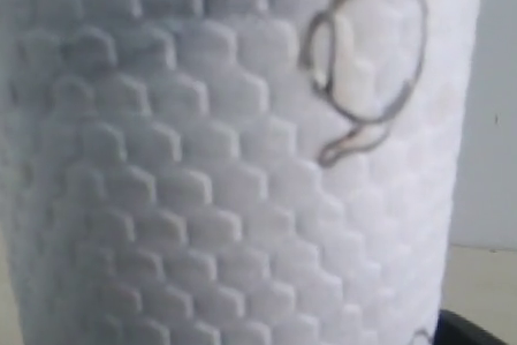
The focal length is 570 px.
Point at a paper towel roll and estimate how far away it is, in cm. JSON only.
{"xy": [222, 121], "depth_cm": 6.7}
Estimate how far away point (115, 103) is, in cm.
6.8
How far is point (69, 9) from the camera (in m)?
0.07
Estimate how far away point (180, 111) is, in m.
0.07
